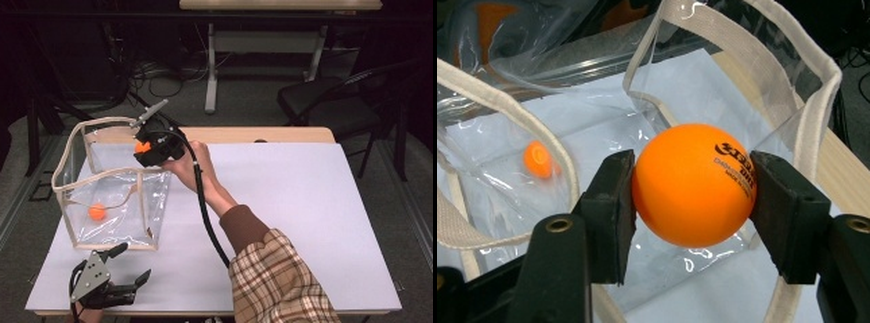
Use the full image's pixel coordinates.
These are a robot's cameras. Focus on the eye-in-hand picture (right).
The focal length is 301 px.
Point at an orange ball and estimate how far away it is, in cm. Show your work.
Location: (694, 184)
Edges: (632, 185), (756, 185)
Apparent size = 756 − 632 = 124 px
Actual size ≈ 3.6 cm
Distance = focal length × actual size / apparent size = 301 × 3.6 / 124 = 8.7 cm
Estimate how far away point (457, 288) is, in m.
0.057
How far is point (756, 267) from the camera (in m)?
0.294
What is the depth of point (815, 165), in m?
0.131
